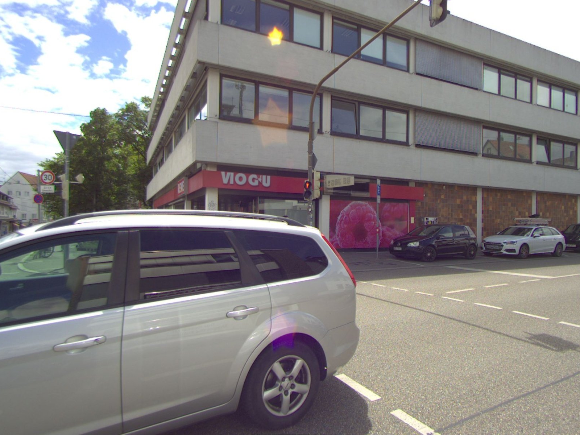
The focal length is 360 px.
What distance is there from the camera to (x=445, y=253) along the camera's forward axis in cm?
1589

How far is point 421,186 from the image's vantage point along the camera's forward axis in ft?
61.8

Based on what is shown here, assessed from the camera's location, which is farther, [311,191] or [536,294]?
[311,191]

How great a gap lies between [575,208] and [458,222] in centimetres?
1212

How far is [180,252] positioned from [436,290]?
610cm

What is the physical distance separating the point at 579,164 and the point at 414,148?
648 inches

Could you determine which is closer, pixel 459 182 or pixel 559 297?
pixel 559 297

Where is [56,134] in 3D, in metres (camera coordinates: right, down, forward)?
(-7.84, -2.67, 11.99)

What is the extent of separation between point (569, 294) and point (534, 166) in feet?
61.4

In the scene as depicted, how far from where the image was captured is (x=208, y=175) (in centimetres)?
1373

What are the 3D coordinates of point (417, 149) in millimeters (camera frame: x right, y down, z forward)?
(6511, -3338, 18252)

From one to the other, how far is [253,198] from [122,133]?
29.7 m

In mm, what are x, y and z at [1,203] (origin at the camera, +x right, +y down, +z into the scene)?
(-60948, -2796, 75522)

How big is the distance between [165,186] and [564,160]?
28580 mm

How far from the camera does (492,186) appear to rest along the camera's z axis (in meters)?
21.6

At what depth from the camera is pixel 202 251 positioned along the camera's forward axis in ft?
7.79

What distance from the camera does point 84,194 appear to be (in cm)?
3996

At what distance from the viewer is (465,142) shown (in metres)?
20.4

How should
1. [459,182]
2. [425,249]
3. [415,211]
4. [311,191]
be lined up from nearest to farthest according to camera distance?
[311,191], [425,249], [415,211], [459,182]

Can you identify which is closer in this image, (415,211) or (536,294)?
(536,294)

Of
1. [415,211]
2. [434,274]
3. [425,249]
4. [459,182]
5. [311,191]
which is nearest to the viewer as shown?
[434,274]

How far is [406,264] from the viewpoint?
12522 millimetres

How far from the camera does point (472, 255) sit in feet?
50.5
